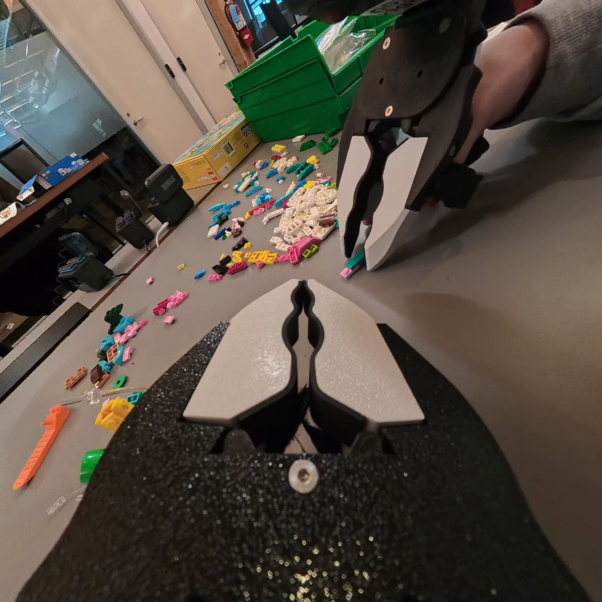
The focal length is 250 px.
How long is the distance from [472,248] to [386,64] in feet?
0.44

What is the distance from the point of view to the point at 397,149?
0.547 ft

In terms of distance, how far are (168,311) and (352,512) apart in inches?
12.66

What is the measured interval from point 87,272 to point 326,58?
575mm

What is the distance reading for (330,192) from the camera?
0.30m

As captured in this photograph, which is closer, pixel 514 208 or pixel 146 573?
pixel 146 573

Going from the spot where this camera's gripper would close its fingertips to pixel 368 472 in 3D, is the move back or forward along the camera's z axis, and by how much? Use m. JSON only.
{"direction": "back", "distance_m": 0.094}

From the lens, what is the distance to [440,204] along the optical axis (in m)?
0.22

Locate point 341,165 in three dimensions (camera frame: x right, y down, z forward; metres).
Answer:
(0.033, -0.111, 0.207)

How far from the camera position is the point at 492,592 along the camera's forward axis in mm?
37

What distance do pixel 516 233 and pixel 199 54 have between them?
5393 millimetres

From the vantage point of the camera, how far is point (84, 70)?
9.158ft

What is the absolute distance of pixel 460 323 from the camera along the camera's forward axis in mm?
152

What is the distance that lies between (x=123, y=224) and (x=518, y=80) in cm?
59.0

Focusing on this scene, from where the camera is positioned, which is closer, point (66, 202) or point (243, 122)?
point (243, 122)

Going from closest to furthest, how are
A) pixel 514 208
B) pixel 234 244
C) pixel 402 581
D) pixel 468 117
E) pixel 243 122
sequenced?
pixel 402 581 → pixel 468 117 → pixel 514 208 → pixel 234 244 → pixel 243 122

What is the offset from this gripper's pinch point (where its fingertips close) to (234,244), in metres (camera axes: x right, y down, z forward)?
(-0.093, -0.069, 0.205)

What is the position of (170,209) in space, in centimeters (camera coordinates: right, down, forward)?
(-25.7, -18.0, 49.6)

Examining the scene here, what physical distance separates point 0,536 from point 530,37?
52.6 centimetres

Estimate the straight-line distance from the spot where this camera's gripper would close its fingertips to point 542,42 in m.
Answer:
0.21

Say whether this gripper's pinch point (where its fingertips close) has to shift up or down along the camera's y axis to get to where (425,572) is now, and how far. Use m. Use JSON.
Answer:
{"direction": "down", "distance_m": 0.051}

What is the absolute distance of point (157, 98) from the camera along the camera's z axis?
3.46m

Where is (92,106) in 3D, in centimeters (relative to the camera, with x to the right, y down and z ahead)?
(-245.6, -229.3, 297.3)

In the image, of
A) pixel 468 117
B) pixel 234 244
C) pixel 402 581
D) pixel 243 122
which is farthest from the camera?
pixel 243 122

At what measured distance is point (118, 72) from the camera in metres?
3.09

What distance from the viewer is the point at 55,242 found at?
1.30 metres

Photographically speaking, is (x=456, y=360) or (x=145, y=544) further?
(x=456, y=360)
